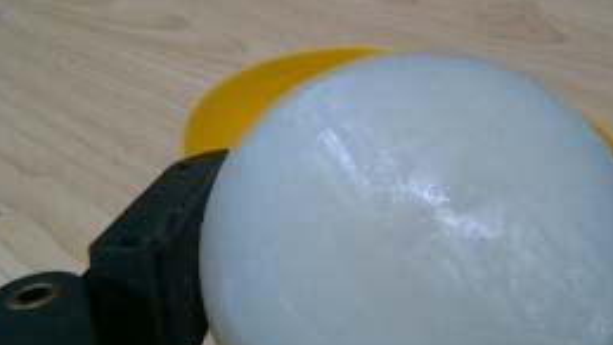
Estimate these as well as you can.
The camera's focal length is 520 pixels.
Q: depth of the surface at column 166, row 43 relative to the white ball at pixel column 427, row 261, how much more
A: 18.6 centimetres
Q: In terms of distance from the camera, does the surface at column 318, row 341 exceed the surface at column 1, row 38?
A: nope
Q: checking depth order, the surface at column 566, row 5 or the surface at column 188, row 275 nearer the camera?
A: the surface at column 188, row 275
